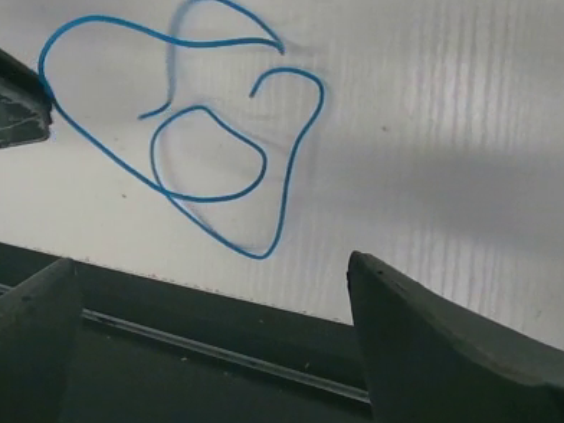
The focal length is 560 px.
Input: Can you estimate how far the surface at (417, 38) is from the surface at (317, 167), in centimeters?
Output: About 6.2 centimeters apart.
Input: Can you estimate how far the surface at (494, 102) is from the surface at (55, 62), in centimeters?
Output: About 20.7 centimeters apart.
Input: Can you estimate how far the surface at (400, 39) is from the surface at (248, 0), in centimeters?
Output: About 6.5 centimeters apart.
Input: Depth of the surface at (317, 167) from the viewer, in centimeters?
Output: Depth: 23.3 centimeters.
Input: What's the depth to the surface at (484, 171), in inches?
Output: It's 8.2 inches away.
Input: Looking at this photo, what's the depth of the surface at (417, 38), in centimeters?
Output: Somewhere near 20.7 centimeters.
